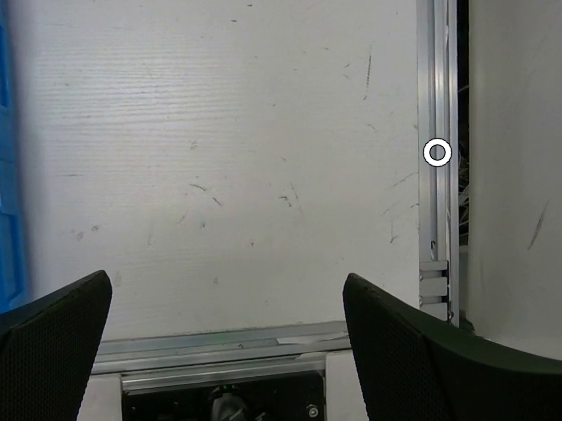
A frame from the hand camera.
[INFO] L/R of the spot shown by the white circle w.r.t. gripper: right
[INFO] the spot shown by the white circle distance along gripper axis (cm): 26.9
